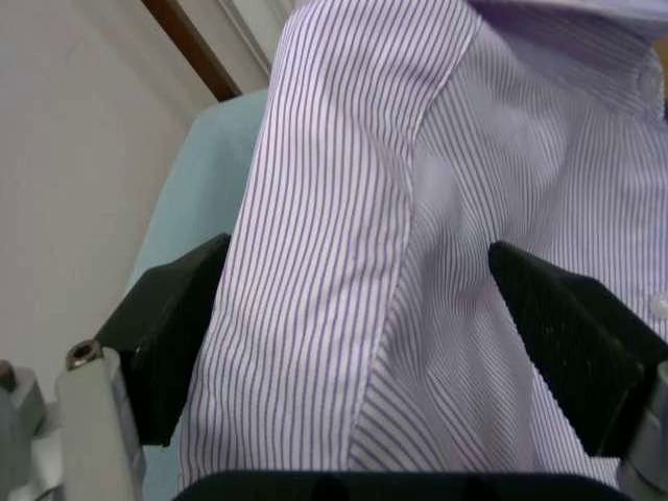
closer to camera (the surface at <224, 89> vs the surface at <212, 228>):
The surface at <212, 228>.
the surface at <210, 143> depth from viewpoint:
59.6 cm.
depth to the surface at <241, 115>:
62.0 cm.
